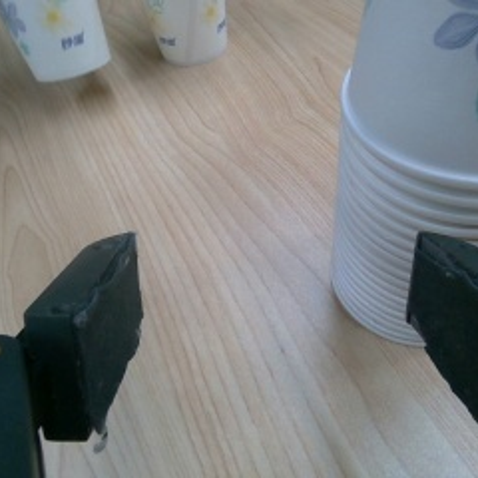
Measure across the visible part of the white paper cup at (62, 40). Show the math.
Actual span ≈ 5.6 cm
Endpoints: (14, 40), (106, 40)
Span in the image = 106 - 14 = 92 px
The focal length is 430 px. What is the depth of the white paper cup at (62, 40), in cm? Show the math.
Depth = focal length × actual span / span in the image = 430 × 5.6 / 92 = 26.2 cm
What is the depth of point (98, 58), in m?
0.285
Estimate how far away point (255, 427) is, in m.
0.167
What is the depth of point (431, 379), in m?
0.169
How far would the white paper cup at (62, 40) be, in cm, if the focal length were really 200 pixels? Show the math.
Depth = focal length × actual span / span in the image = 200 × 5.6 / 92 = 12.2 cm
